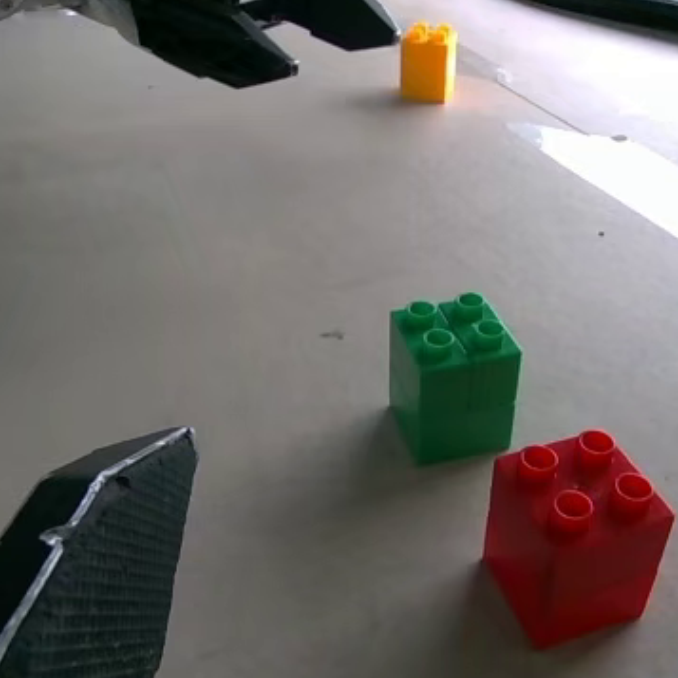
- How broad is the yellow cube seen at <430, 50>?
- 3.4 cm
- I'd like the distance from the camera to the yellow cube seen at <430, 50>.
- 46.3 cm
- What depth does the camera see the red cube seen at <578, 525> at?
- 15.8 cm
